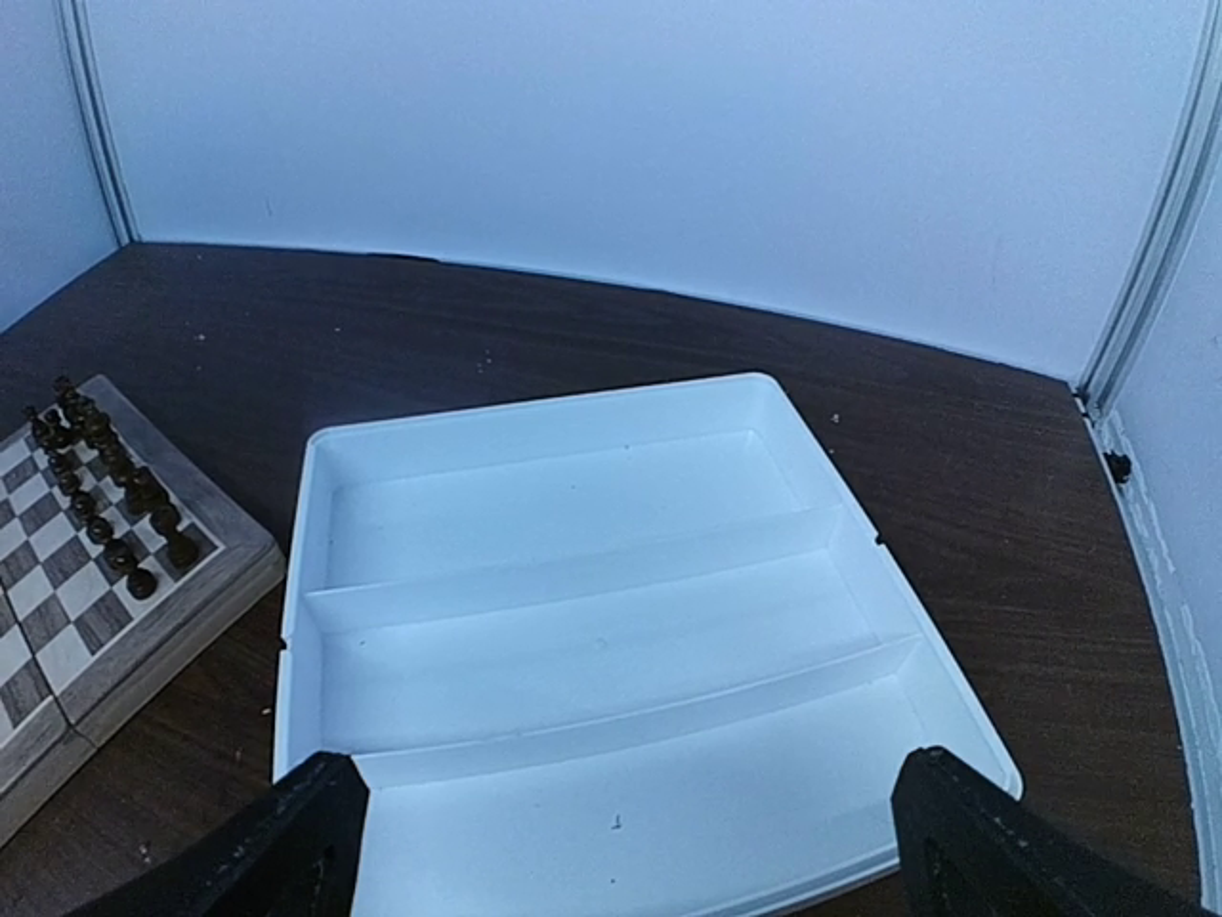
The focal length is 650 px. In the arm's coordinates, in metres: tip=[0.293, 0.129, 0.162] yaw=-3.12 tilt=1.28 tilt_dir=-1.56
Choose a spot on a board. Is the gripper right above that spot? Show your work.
Board: at (90, 650)
Going straight down, the gripper lands: below the image
Offset right in the image ≈ -0.256 m
Offset up in the image ≈ 0.080 m
Image right, in the arm's axes = (cos(yaw), sin(yaw)) = (cos(-3.12), sin(-3.12)) = (-1.000, -0.022)
Image up, in the arm's axes = (-sin(yaw), cos(yaw)) = (0.022, -1.000)
Move = offset right × image right + offset up × image up = -0.256 × (-1.000, -0.022) + 0.080 × (0.022, -1.000) = (0.258, -0.074) m
New position = tip + move = (0.293, 0.129) + (0.258, -0.074) = (0.551, 0.055) m
Length of the move = √(0.258² + (-0.074)²) = 0.268 m
Lined up (within 0.02 m)? 0.268 ≥ 0.02, so no
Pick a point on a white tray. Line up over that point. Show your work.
White tray: at (608, 639)
Going straight down, the gripper lands: below the image
Offset right in the image ≈ -0.006 m
Offset up in the image ≈ 0.128 m
Image right, in the arm's axes = (cos(yaw), sin(yaw)) = (cos(-3.12), sin(-3.12)) = (-1.000, -0.022)
Image up, in the arm's axes = (-sin(yaw), cos(yaw)) = (0.022, -1.000)
Move = offset right × image right + offset up × image up = -0.006 × (-1.000, -0.022) + 0.128 × (0.022, -1.000) = (0.009, -0.128) m
New position = tip + move = (0.293, 0.129) + (0.009, -0.128) = (0.302, 0.001) m
Length of the move = √(0.009² + (-0.128)²) = 0.128 m
Lined up to begin with (within 0.02 m)? 0.128 ≥ 0.02, so no
